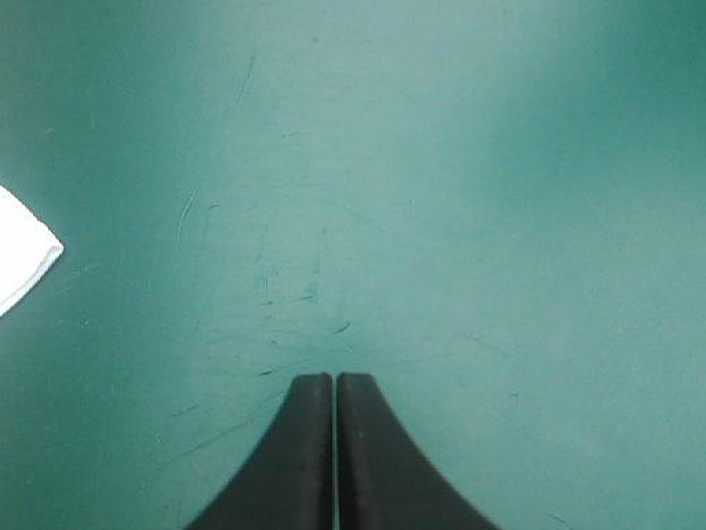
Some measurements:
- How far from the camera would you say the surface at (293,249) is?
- The depth of the surface at (293,249) is 34.7 cm.
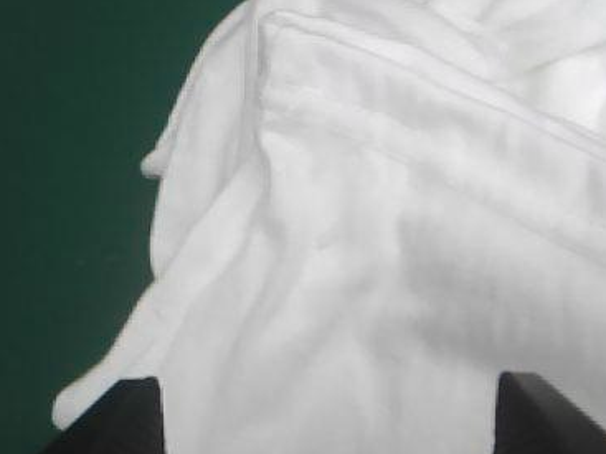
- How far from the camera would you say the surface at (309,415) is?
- The depth of the surface at (309,415) is 22.7 cm.
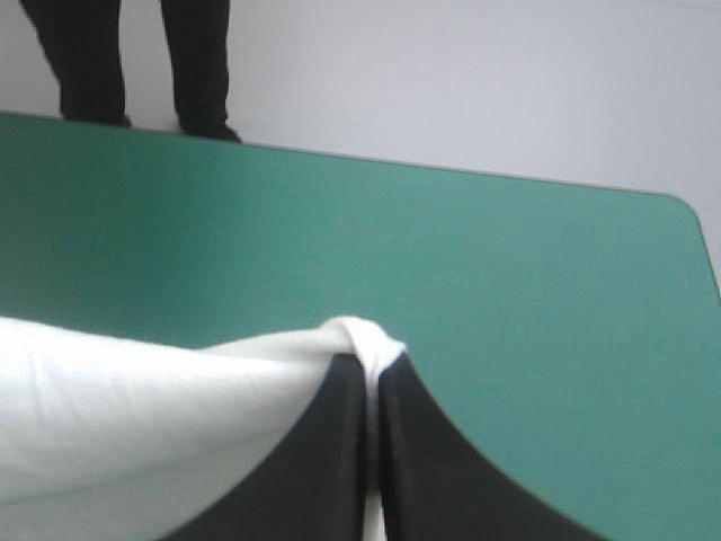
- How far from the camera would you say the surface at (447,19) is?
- The depth of the surface at (447,19) is 135.2 cm.
